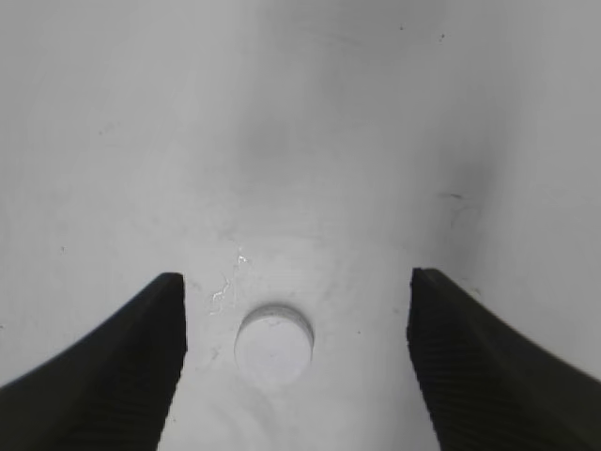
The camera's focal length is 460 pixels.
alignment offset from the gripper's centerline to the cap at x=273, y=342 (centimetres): left 1.1 / down 8.5
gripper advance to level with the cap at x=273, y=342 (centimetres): 8.5
